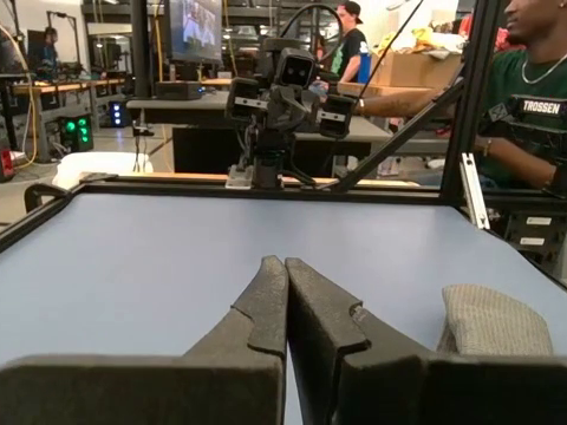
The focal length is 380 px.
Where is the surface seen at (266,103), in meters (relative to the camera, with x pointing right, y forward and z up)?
(-0.028, 0.590, 0.168)

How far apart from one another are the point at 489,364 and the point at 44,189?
815 mm

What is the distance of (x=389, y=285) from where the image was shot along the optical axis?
19.65 inches

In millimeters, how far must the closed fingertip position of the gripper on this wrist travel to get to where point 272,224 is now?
560

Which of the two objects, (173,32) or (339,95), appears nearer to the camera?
(339,95)

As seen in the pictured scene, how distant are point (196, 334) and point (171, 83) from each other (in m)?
1.057

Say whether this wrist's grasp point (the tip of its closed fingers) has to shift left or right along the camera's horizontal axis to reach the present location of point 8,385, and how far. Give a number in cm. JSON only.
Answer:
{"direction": "left", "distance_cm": 2.6}

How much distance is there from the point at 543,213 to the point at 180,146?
118.8cm

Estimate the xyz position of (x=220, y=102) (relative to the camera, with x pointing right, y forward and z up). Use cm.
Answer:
(-21.5, 127.8, 37.2)

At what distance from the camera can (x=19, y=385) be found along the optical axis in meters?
0.033

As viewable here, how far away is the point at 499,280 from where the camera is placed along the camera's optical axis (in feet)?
1.734

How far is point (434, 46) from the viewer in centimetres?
214.8

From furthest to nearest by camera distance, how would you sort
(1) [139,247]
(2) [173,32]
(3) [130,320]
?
1. (2) [173,32]
2. (1) [139,247]
3. (3) [130,320]

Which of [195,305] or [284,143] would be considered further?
[284,143]

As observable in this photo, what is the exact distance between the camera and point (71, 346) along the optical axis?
0.355 meters

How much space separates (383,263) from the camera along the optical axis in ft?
1.814

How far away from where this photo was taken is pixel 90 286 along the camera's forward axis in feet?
1.494

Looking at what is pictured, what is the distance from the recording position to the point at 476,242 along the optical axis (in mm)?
646

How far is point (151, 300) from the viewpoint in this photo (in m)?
0.437

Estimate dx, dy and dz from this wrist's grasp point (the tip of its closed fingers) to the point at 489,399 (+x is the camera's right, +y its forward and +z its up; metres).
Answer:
(0.019, -0.073, 0.003)

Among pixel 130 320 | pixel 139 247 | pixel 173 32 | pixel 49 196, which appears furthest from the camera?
pixel 173 32

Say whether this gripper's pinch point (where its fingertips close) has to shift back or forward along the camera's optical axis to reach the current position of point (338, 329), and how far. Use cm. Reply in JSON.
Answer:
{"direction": "back", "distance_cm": 4.2}

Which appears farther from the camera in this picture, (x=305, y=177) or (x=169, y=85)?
(x=169, y=85)

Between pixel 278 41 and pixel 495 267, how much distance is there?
0.464m

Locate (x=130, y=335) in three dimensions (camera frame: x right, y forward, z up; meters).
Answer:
(-0.156, 0.375, -0.126)

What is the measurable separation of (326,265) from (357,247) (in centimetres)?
8.1

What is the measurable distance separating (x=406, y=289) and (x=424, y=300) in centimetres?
2.7
